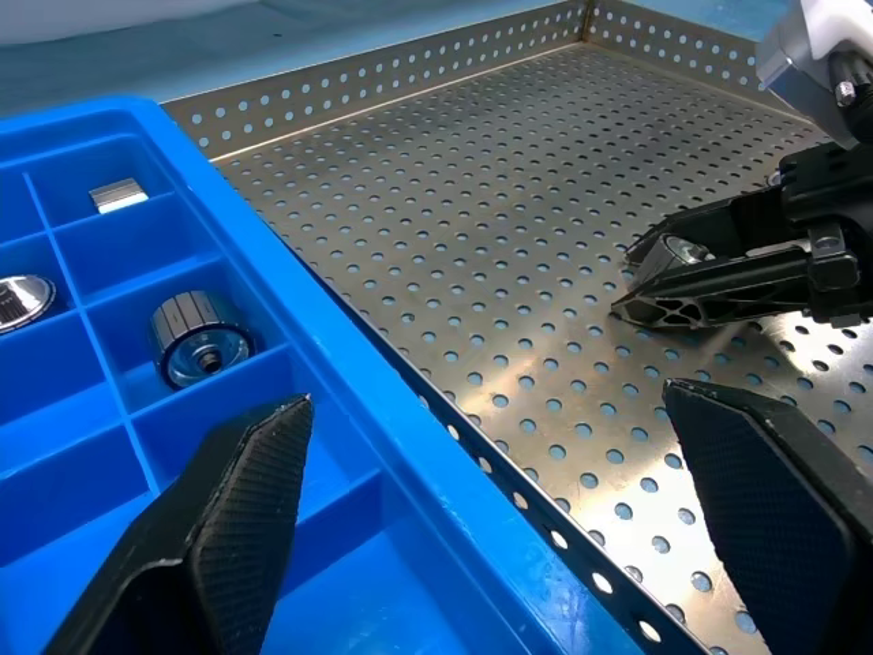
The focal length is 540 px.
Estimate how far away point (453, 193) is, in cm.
31.9
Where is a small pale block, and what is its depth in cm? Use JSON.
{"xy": [117, 194], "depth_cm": 23.2}
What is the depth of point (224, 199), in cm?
20.0
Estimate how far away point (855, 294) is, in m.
0.188
